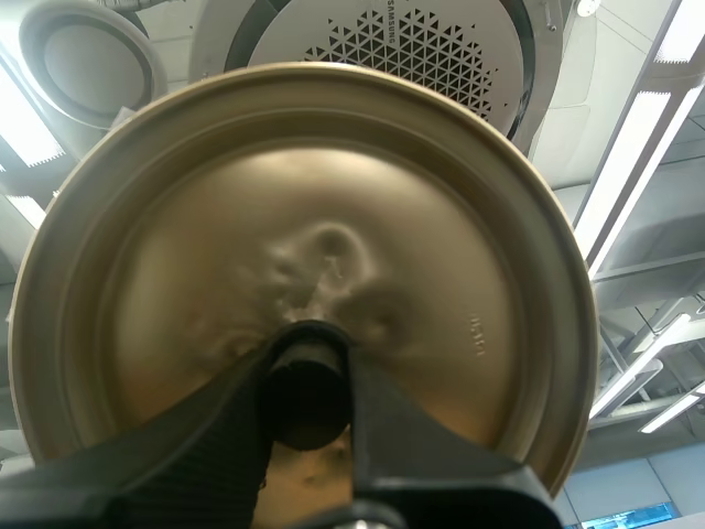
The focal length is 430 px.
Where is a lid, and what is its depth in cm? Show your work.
Position in the image: (278, 195)
Edge pixels: (30, 252), (590, 287)
Size in the image = √((590 − 30)² + (287 − 252)²) = 561 px
Real size ≈ 16.8 cm
Depth = focal length × real size ÷ size in the image = 430 × 16.8 ÷ 561 = 12.9 cm
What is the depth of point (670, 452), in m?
4.267
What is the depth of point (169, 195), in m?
0.134
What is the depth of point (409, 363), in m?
0.138
